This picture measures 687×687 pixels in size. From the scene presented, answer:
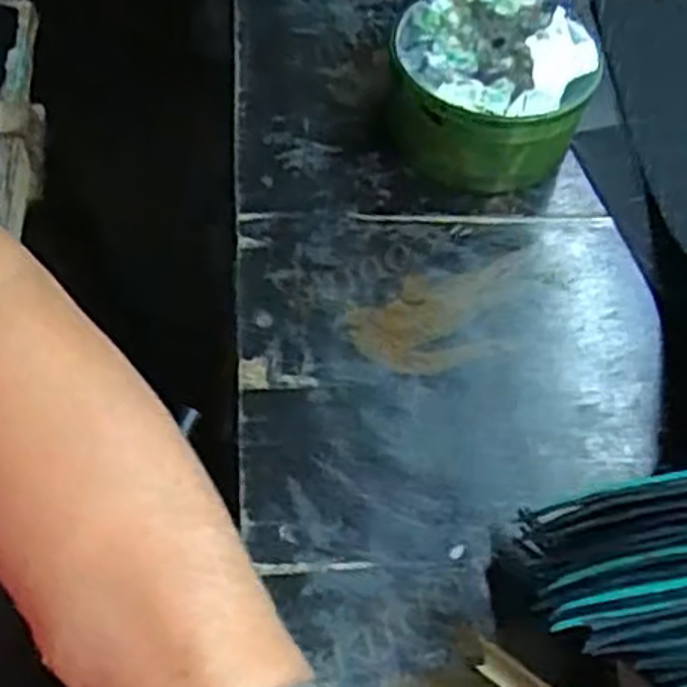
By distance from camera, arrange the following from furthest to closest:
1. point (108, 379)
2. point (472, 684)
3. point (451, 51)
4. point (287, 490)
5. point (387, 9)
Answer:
1. point (387, 9)
2. point (451, 51)
3. point (287, 490)
4. point (472, 684)
5. point (108, 379)

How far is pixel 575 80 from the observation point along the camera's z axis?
445mm

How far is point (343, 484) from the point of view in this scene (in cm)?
38.8

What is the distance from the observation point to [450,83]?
45.0 cm

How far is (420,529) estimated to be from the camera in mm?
378

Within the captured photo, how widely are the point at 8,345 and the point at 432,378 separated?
0.192 meters

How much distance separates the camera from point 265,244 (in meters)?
0.463

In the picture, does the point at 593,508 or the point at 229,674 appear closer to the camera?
the point at 229,674

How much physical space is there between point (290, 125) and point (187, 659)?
330 millimetres

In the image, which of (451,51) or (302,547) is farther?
(451,51)

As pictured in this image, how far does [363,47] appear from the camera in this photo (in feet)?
1.817

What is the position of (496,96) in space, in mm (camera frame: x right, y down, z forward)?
(72, -116, 443)

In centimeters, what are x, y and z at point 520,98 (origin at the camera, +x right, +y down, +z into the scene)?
(8.3, -11.5, 44.2)

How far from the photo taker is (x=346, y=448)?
0.398 m

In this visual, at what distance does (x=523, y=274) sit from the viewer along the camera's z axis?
45.4cm

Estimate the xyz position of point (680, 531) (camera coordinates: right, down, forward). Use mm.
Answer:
(101, 56, 285)

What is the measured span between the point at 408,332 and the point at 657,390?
11.4 cm

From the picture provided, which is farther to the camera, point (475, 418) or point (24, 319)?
point (475, 418)

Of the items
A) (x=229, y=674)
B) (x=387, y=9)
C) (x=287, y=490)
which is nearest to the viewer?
(x=229, y=674)

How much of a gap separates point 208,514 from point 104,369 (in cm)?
5.9

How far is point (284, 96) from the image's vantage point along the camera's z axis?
1.747 ft

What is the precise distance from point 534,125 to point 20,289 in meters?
0.250

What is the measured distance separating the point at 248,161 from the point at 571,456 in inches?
8.84
